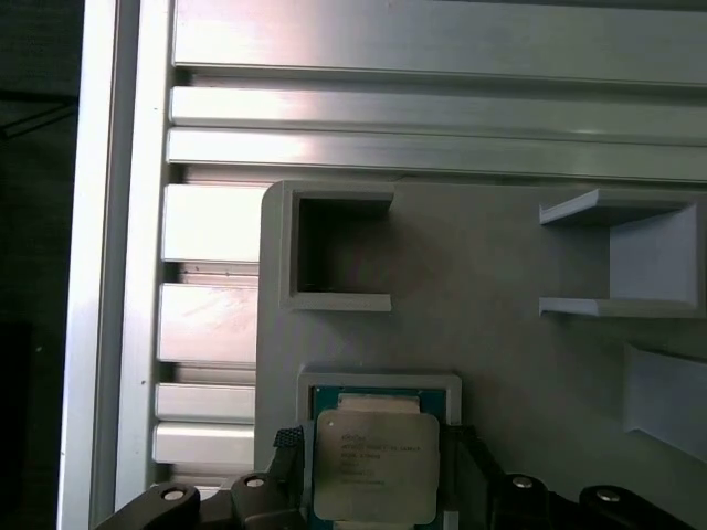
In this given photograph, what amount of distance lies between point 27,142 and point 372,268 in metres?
1.20

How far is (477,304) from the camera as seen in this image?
6.59 inches

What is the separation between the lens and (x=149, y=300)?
6.86 inches

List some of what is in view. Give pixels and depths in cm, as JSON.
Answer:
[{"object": "grey fixture plate", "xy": [497, 343], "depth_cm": 16.7}, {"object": "cpu", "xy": [378, 462], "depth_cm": 14.9}]

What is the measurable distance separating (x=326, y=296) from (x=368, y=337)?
0.141 feet

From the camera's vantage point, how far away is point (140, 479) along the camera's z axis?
0.566 feet

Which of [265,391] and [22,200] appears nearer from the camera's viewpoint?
[265,391]

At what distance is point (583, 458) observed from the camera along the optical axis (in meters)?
0.17

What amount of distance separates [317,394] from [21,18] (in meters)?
1.35

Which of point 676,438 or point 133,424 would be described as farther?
point 133,424

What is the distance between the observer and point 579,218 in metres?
0.15

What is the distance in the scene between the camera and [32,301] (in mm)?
1002

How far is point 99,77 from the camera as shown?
17.6 cm

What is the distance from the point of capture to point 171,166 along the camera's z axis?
0.18m

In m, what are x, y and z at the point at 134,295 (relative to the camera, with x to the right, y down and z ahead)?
(-0.087, 0.010, 0.175)

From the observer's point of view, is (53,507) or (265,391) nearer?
(265,391)

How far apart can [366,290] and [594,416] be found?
100 millimetres

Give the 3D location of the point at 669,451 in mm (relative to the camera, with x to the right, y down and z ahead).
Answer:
(123, 70, 167)
